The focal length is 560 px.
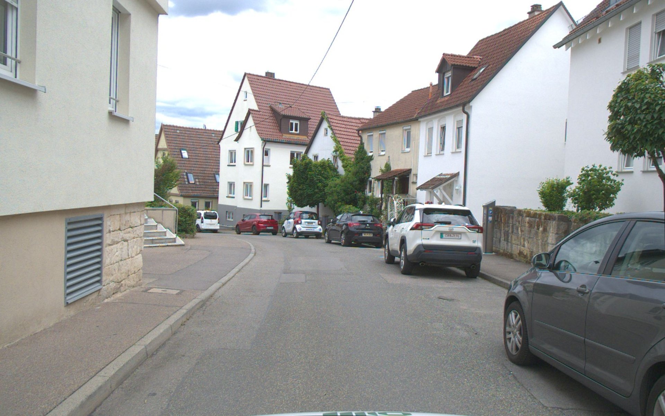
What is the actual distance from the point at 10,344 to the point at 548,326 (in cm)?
493

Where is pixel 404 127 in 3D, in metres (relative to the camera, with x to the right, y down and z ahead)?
(3.63, -4.06, 30.74)

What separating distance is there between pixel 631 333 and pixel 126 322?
5155 mm

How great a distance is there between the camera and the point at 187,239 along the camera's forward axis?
20942 mm

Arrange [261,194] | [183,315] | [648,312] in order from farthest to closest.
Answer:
[261,194] → [183,315] → [648,312]

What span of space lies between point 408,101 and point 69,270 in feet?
99.4

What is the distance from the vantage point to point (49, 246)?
19.2ft

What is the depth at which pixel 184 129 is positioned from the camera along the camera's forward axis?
59974 mm

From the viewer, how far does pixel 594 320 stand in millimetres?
4382

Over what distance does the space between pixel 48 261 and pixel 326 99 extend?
2014 inches

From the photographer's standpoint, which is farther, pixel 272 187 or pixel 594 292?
pixel 272 187

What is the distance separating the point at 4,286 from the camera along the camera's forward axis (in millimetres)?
4999

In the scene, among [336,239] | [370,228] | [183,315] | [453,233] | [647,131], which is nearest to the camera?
[183,315]

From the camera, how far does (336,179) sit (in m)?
38.2

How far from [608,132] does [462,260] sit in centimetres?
405

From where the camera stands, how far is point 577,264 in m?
5.10

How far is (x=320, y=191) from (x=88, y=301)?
102ft

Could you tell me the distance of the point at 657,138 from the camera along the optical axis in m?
10.5

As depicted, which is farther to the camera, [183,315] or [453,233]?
[453,233]

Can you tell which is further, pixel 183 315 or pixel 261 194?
pixel 261 194

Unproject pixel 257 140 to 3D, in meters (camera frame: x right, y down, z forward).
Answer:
(-6.81, -5.20, 47.65)

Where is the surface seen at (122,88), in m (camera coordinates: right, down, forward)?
(-3.11, -1.59, 8.06)

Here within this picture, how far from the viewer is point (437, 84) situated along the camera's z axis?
34.4m
